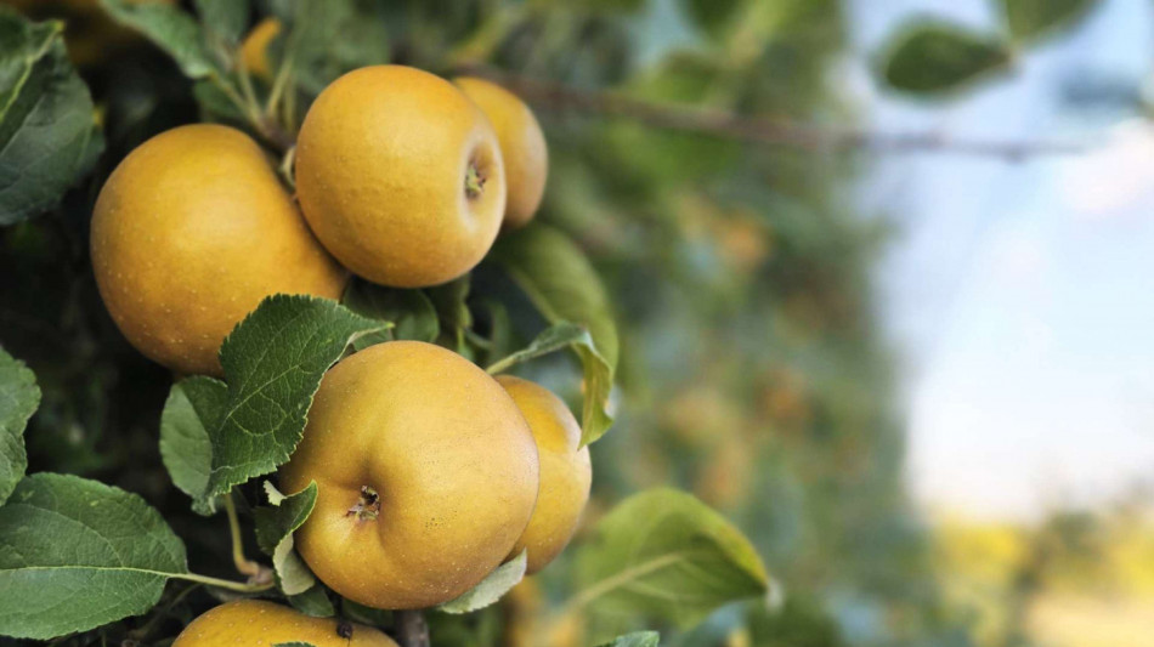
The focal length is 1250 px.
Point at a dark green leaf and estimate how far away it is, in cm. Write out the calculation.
Location: (256, 392)
Edge pixels: (176, 482), (334, 302)
Span in the image = sqrt((334 - 176)^2 + (482 - 302)^2) = 240 px
Actual span ≈ 5.7 cm
Depth = focal length * actual span / span in the image = 1250 * 5.7 / 240 = 29.7 cm
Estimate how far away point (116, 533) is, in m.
0.315
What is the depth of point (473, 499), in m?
0.284
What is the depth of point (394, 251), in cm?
32.5
